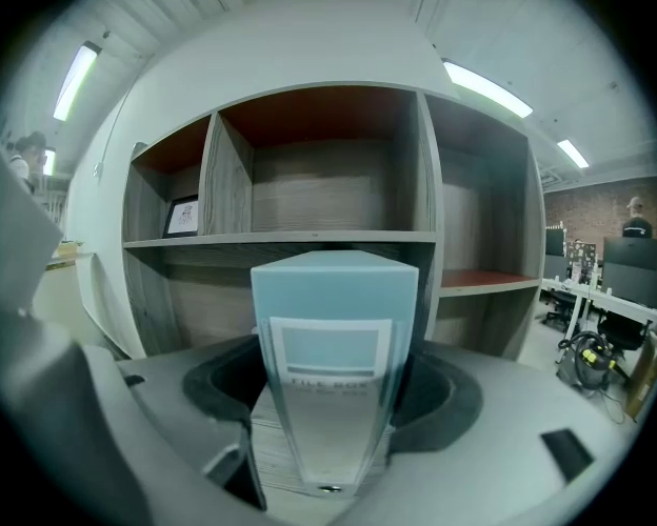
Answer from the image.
- Which one is closer to the lens, pixel [264, 258] or the box located at [333, 339], in this image?
- the box located at [333, 339]
- Which object lies further away from the lens, pixel [245, 291] or pixel [202, 199]?
- pixel [245, 291]
- Is pixel [191, 238] more remote from the camera than pixel [258, 152]?
- nope
- Estimate the camera's range to pixel [419, 244]. No need to be exact.
- around 8 inches
